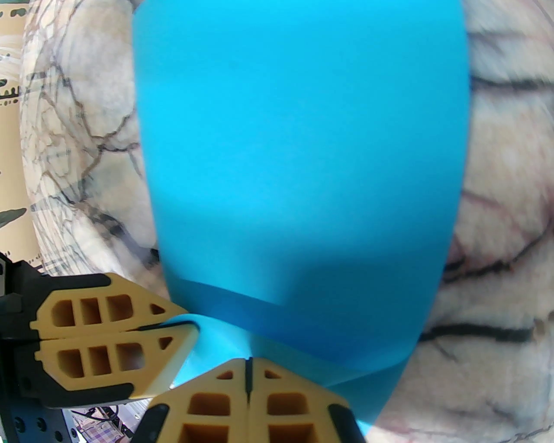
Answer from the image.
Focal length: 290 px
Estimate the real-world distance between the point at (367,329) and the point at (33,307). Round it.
4 inches
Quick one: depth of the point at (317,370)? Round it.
3 inches
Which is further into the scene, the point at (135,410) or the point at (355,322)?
the point at (135,410)
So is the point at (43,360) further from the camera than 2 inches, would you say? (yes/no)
yes
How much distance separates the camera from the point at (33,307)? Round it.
3 inches
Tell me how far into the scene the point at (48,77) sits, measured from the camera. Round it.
7 inches
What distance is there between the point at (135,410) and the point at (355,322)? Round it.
17 inches
